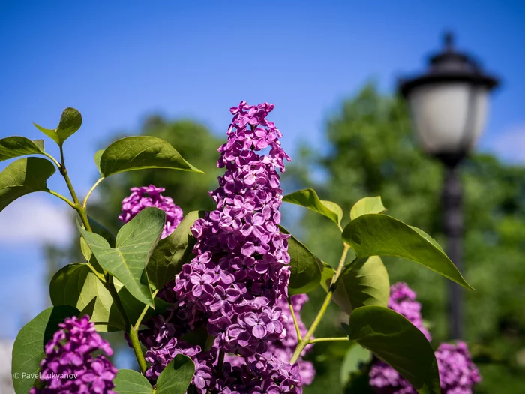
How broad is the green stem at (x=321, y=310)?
~0.004 meters
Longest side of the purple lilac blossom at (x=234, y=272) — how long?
~0.173 meters
